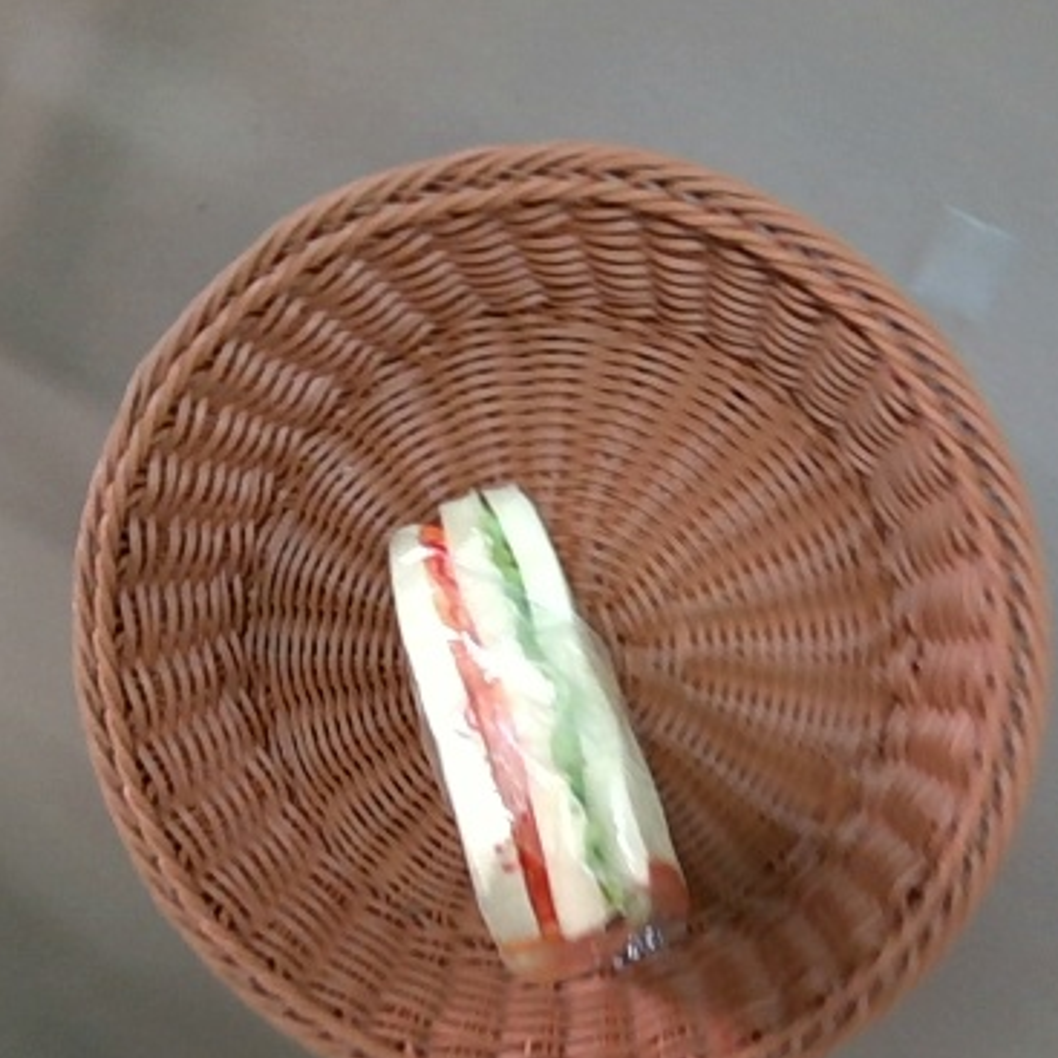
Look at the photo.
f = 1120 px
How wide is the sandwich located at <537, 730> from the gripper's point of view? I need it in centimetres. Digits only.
5.2
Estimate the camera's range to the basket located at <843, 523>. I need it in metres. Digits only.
0.366
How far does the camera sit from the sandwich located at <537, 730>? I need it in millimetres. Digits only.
303
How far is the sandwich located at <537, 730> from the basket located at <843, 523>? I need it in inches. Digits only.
5.1
